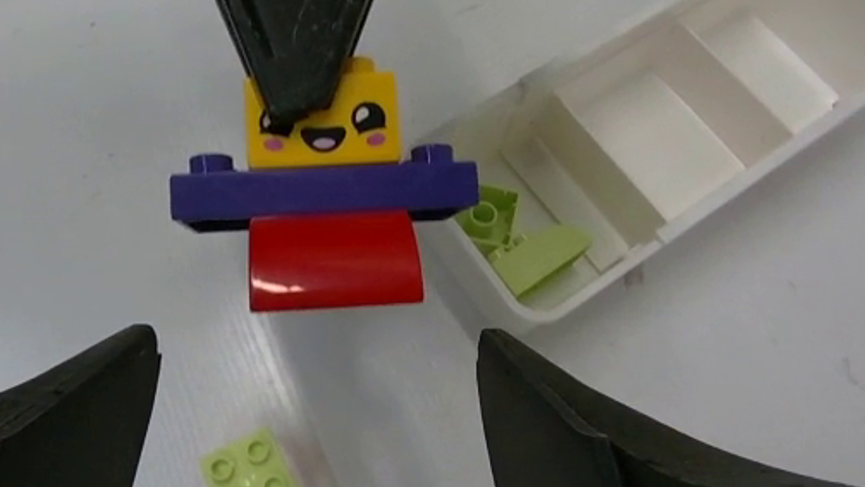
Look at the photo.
**Question:** In image terms, is the needed movement of the lime green brick near (246, 475) to the left or to the right to align it with the gripper?
**Answer:** right

**Question:** If the purple brick near (215, 197) were slid to the lime green brick near (246, 475), which way would it move in the image, down or up?
**Answer:** down

**Question:** Answer right or left: which side of the purple brick near (215, 197) is the gripper on in the image?
**Answer:** right

**Question:** What depth direction, closer to the camera or farther from it, takes the purple brick near (215, 197) to the lime green brick near (246, 475)?
**Answer:** farther

